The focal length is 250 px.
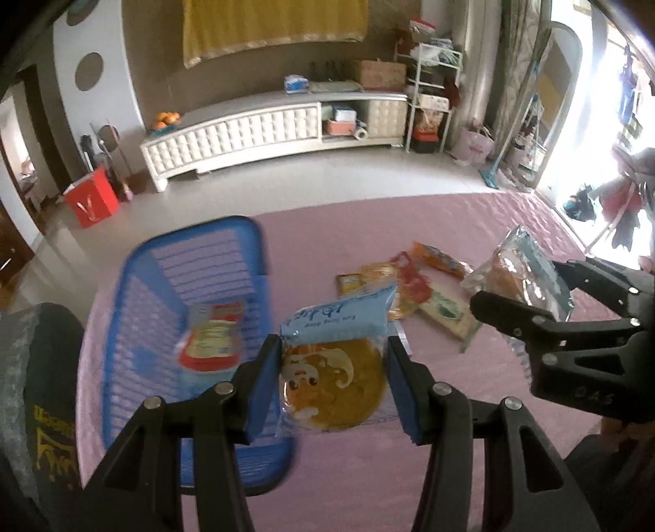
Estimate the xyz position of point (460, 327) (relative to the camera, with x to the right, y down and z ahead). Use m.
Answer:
(0.171, 0.071, 0.296)

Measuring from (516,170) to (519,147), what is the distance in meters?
0.27

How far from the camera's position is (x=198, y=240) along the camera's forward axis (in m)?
0.26

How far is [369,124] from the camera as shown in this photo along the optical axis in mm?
1390

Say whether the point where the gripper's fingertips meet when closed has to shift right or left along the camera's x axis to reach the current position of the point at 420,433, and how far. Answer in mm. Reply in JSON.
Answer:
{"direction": "right", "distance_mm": 26}

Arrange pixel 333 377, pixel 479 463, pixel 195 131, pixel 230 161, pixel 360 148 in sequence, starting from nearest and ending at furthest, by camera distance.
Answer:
pixel 333 377, pixel 479 463, pixel 195 131, pixel 230 161, pixel 360 148

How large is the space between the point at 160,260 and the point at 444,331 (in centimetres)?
37.9

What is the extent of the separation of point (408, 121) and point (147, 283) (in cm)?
172.1

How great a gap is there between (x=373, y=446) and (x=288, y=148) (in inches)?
61.04

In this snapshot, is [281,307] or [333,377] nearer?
[333,377]

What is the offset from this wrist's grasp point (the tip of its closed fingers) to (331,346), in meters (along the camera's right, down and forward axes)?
(0.000, -0.004, -0.027)

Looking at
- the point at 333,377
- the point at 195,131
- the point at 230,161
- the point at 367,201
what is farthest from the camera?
the point at 230,161

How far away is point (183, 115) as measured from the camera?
1.19 m

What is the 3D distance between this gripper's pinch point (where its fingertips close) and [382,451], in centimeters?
18.9

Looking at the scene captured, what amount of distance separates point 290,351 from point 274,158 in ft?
5.31

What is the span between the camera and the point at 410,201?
0.48 m

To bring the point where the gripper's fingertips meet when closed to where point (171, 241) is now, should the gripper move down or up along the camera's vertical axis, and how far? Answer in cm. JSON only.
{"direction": "up", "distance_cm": 7.2}

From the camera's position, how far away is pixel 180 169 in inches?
50.30

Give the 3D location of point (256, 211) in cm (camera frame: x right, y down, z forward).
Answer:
(-36.6, -30.8, 116.7)

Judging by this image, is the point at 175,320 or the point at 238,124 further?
the point at 238,124

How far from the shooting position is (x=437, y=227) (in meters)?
0.43

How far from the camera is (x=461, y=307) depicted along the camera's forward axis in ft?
1.03

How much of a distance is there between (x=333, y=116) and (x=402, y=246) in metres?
1.33

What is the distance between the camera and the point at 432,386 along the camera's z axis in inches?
2.84

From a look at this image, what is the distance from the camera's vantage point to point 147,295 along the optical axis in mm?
249

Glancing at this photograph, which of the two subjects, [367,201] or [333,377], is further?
[367,201]

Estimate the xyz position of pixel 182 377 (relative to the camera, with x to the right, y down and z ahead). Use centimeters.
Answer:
(-18.8, 13.0, 25.7)
